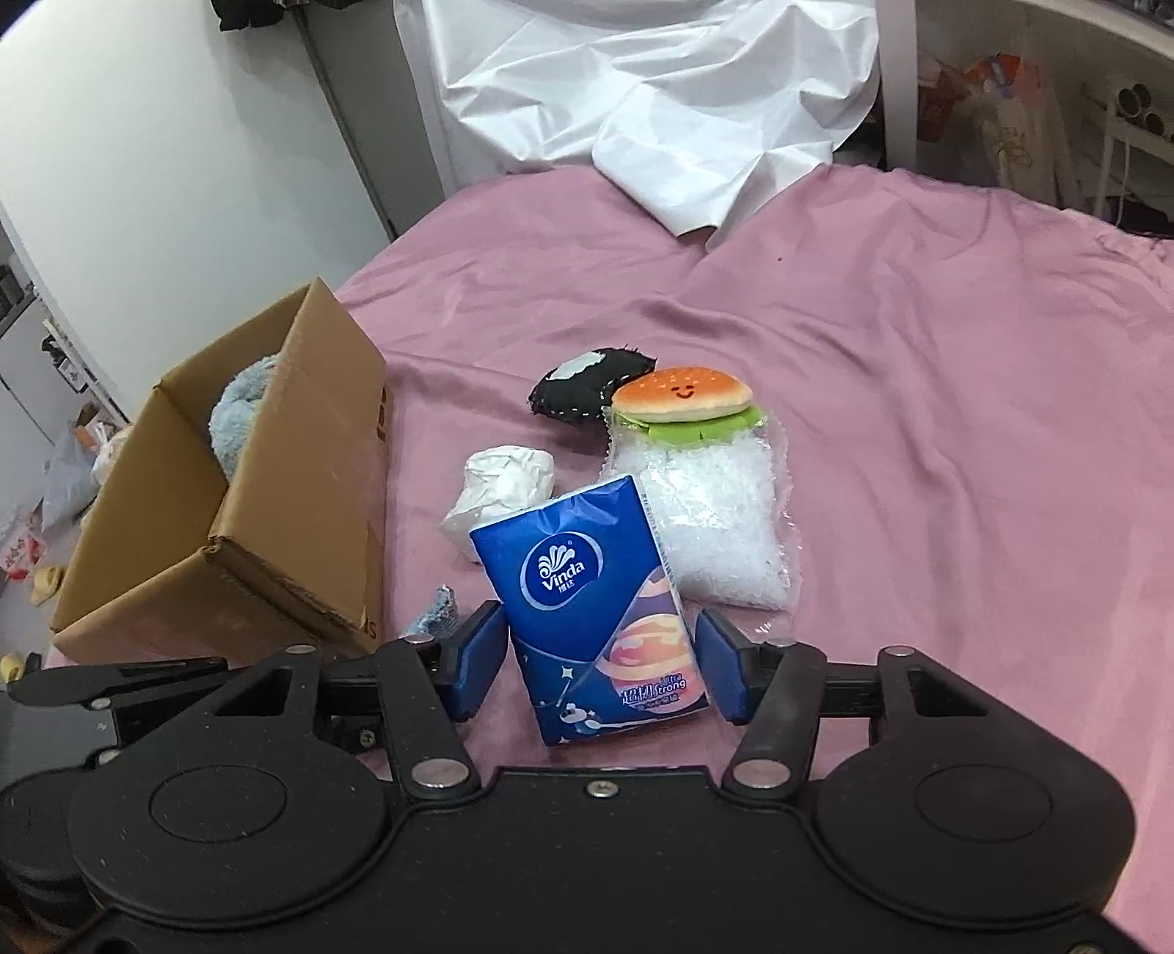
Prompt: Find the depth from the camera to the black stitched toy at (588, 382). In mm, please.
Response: 232 mm

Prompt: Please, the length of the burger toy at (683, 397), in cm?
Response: 5.6 cm

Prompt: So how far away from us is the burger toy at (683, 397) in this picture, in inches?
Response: 8.1 in

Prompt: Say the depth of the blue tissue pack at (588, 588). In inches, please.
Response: 5.2 in

